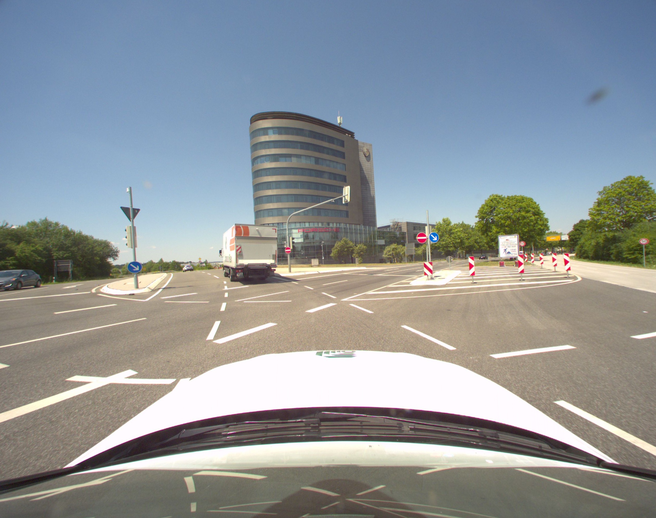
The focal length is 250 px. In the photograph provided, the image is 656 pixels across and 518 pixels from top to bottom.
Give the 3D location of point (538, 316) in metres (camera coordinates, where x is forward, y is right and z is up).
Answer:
(5.91, 4.97, -1.40)

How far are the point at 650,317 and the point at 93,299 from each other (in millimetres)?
18341

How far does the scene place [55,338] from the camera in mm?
5213

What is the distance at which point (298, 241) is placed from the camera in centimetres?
5498

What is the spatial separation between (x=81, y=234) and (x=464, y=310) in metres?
71.0

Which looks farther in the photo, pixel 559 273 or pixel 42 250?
pixel 42 250

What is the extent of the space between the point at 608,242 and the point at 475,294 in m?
51.6

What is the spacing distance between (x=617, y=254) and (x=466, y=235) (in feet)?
145

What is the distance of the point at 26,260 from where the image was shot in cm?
3654

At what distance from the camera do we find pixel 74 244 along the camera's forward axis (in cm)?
5065

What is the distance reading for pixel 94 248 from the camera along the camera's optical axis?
59.8 metres

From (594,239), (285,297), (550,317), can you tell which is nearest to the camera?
(550,317)

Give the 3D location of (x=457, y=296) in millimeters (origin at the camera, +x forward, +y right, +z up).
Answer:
(9302, 4732, -1444)

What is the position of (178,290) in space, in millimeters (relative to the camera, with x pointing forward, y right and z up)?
(12844, -8071, -1713)

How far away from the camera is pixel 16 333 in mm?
5597

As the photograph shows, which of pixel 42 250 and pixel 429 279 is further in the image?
pixel 42 250

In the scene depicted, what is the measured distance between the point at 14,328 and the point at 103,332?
2.51 metres

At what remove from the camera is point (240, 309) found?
7680 millimetres

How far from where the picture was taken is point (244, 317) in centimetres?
670

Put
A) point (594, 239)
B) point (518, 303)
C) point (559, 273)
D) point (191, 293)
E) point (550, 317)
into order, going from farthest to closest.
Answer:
point (594, 239) → point (559, 273) → point (191, 293) → point (518, 303) → point (550, 317)

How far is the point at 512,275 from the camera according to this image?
17.2 meters

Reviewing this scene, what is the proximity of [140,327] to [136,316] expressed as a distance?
1.66m

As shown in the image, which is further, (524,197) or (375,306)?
(524,197)
